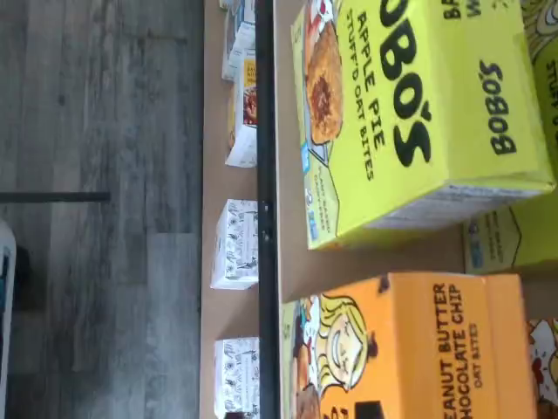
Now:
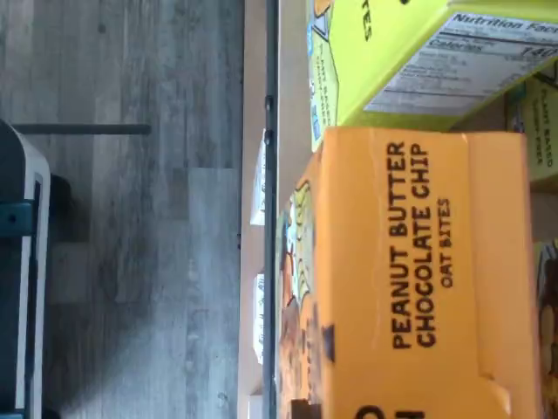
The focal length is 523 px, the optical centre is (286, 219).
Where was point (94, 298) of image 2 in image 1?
[49, 368]
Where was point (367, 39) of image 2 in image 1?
[369, 179]
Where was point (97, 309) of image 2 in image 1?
[52, 379]
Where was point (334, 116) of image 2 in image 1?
[334, 227]
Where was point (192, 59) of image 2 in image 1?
[151, 130]
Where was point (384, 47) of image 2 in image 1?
[386, 190]
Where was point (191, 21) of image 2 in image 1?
[150, 94]
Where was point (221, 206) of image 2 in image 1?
[179, 270]
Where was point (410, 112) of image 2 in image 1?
[398, 228]
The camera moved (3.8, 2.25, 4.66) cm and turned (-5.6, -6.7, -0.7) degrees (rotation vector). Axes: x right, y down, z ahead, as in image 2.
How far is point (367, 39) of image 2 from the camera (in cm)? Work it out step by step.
Match in image 1: (369, 179)
Lens distortion: small
Corrected for the turn = (369, 179) rotated by (5.6, 6.7, 0.7) degrees = (436, 127)
Parallax in y = 127 - 39 = 88 px
Pixels from centre = 127 - 219 = -92 px
Depth = (focal length * move down - pixels from centre * move ahead) / parallax = (523 * 2.25 - (-92) * 4.66) / 88 = (1176.75 - (-428.72)) / 88 = 1605.47 / 88 = 18.2 cm
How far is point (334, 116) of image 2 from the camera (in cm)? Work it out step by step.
Match in image 1: (334, 227)
Lens distortion: small
Corrected for the turn = (334, 227) rotated by (5.6, 6.7, 0.7) degrees = (397, 176)
Parallax in x = 397 - 334 = 63 px
Pixels from centre = 397 - 286 = 111 px
Depth = (focal length * move right - pixels from centre * move ahead) / parallax = (523 * 3.8 - 111 * 4.66) / 63 = (1987.4 - 517.26) / 63 = 1470.14 / 63 = 23.3 cm
